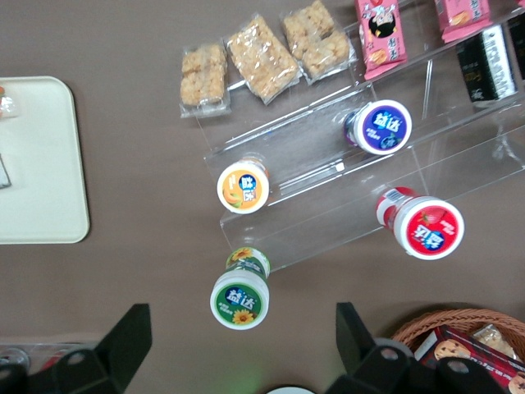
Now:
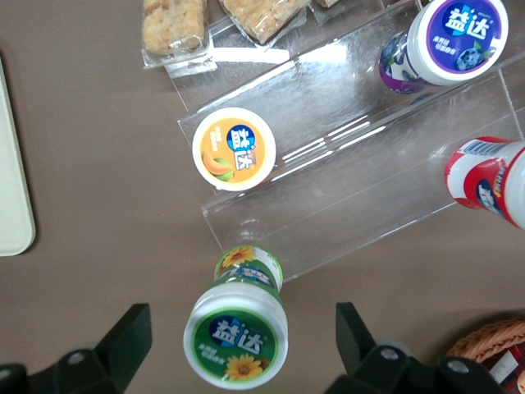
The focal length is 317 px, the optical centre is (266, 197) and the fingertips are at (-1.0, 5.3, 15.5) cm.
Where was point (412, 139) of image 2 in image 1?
[357, 185]
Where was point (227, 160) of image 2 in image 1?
[238, 195]
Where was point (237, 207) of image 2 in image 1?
[243, 222]
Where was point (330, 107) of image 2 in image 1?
[310, 154]
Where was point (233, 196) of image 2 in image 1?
[240, 215]
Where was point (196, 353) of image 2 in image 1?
[217, 307]
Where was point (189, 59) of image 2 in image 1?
[212, 109]
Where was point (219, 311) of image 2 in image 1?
[231, 284]
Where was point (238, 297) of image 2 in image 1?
[241, 278]
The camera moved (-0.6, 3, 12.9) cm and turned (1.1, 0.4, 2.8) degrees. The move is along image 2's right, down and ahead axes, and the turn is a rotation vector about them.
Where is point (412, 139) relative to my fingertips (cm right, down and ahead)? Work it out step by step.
In image 1: (357, 185)
Lens distortion: small
Without the rotation = (357, 185) rotated by (-1.1, -0.4, -2.8) degrees = (354, 187)
Parallax in x = 354 − 412 = -58 px
Pixels from centre = 354 − 266 = 88 px
Depth = (focal length × move right − pixels from centre × move ahead) / parallax = (317 × (-0.6) − 88 × 12.9) / (-58) = (-190.2 − 1135.2) / (-58) = -1325.4 / (-58) = 22.9 cm
Right of the camera = (x − centre x) × depth / focal length = (412 − 266) × 22.9 / 317 = 10.5 cm
Down from the camera = (y − centre y) × depth / focal length = (139 − 197) × 22.9 / 317 = -4.2 cm
From the fingertips = (right, down, depth) − fingertips = (10.5, -4.2, 22.9) − (-1.0, 5.3, 15.5) = (11.5, -9.5, 7.4) cm
If I closed now, would that point be between the fingertips? no
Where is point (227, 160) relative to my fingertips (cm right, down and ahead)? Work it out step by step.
In image 1: (238, 195)
Lens distortion: small
Without the rotation = (238, 195) rotated by (-1.1, -0.4, -2.8) degrees = (236, 203)
Parallax in y = 203 − 160 = 43 px
Pixels from centre = 203 − 197 = 6 px
Depth = (focal length × move down − pixels from centre × move ahead) / parallax = (317 × 3 − 6 × 12.9) / 43 = (951 − 77.4) / 43 = 873.6 / 43 = 20.3 cm
Right of the camera = (x − centre x) × depth / focal length = (227 − 266) × 20.3 / 317 = -2.5 cm
Down from the camera = (y − centre y) × depth / focal length = (160 − 197) × 20.3 / 317 = -2.4 cm
From the fingertips = (right, down, depth) − fingertips = (-2.5, -2.4, 20.3) − (-1.0, 5.3, 15.5) = (-1.5, -7.7, 4.8) cm
If I closed now, would that point be between the fingertips? no
